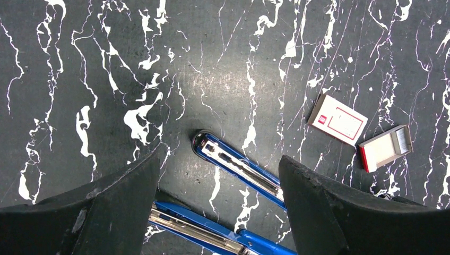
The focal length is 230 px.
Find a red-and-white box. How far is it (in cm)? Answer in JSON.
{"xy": [333, 118], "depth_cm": 27.4}
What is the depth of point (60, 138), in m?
0.229
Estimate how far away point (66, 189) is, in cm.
23.8
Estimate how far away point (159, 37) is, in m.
0.231
